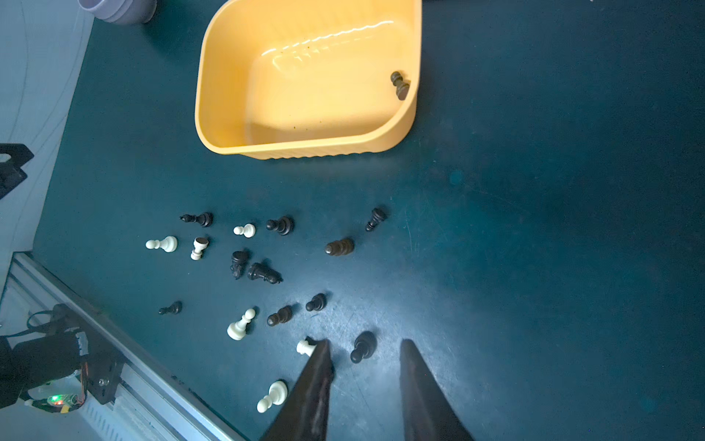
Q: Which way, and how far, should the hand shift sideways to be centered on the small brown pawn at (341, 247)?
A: 17 mm left.
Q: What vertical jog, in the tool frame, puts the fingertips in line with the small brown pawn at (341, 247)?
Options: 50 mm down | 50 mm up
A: 50 mm down
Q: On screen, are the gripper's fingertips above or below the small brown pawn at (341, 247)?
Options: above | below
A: below
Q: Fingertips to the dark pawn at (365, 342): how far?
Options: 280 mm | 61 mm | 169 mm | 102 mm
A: 169 mm
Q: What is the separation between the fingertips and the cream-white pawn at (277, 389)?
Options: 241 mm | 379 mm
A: 241 mm
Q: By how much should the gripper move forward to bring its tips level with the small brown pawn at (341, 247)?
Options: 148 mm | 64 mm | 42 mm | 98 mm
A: 148 mm
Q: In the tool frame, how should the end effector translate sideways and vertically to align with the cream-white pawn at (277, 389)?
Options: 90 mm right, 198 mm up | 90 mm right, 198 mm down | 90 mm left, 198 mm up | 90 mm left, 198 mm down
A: 90 mm left, 198 mm down
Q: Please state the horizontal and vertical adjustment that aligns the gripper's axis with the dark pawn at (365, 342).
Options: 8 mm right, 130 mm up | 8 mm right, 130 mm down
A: 8 mm right, 130 mm down
